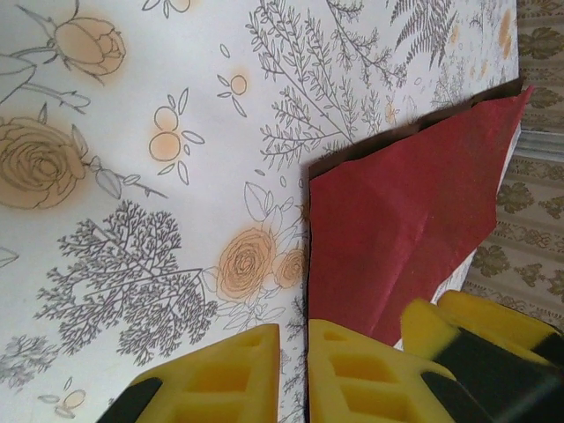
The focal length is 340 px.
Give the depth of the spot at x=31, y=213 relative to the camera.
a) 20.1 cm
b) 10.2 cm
b)
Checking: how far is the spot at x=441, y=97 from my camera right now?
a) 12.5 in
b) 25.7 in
a)
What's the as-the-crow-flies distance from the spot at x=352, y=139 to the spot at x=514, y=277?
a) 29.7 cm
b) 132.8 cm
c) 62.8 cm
c)
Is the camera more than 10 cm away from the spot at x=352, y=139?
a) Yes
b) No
a)
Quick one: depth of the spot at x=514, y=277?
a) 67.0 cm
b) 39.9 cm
a)
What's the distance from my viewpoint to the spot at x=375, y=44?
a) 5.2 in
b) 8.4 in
b)
